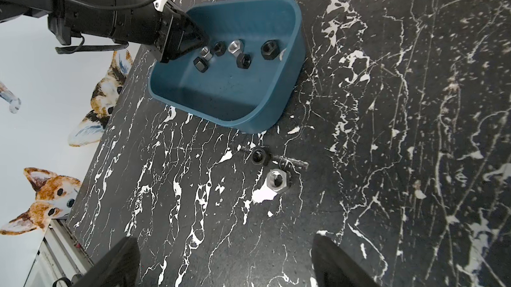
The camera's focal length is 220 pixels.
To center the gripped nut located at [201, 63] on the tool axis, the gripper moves 5 centimetres left and 0 centimetres up.
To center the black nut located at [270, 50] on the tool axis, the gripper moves 6 centimetres right and 4 centimetres up.
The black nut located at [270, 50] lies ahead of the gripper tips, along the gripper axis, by 27 centimetres.
